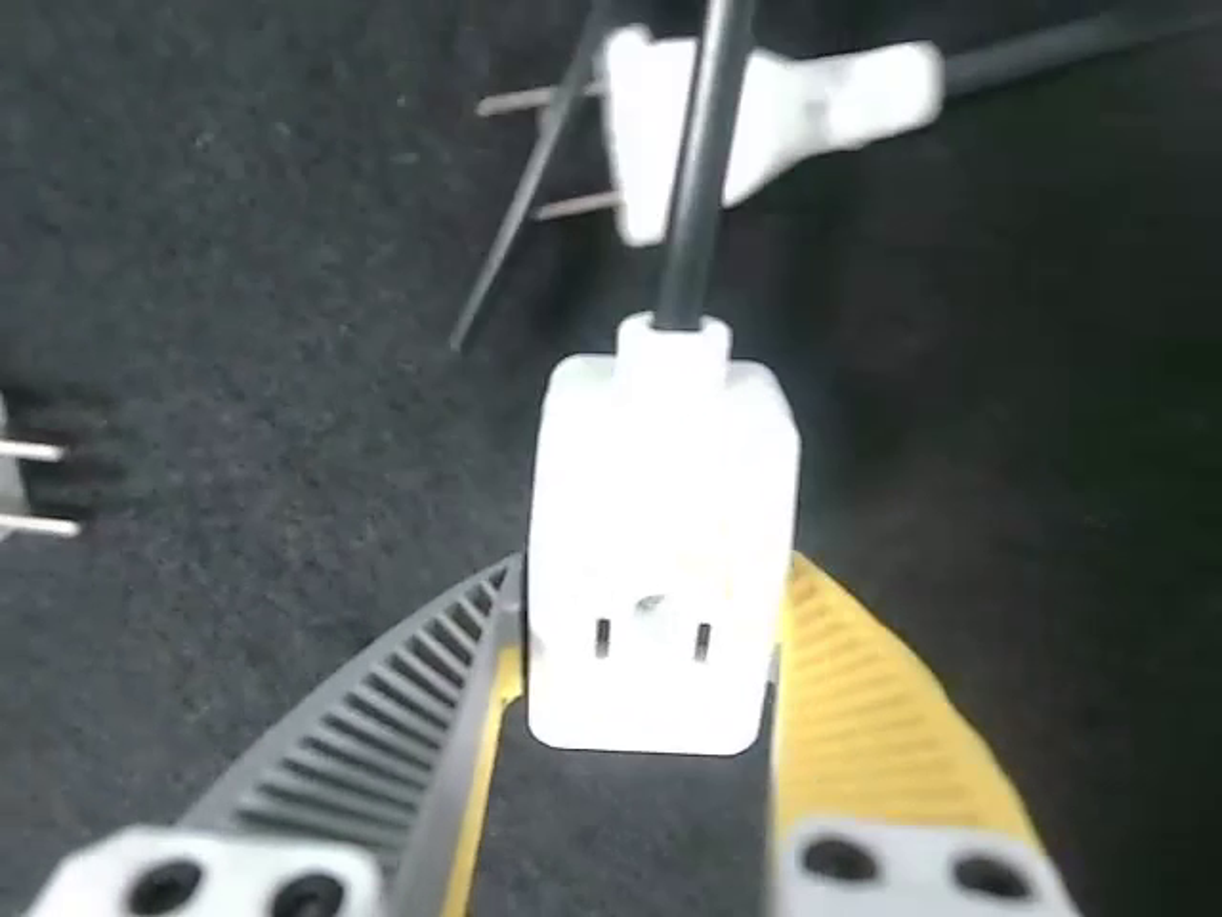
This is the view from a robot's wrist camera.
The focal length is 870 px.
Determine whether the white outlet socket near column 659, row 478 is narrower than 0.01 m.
no
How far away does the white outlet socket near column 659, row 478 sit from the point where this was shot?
Approximately 10 cm.
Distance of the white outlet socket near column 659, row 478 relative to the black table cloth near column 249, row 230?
About 6 cm.
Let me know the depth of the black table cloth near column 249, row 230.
Approximately 12 cm.
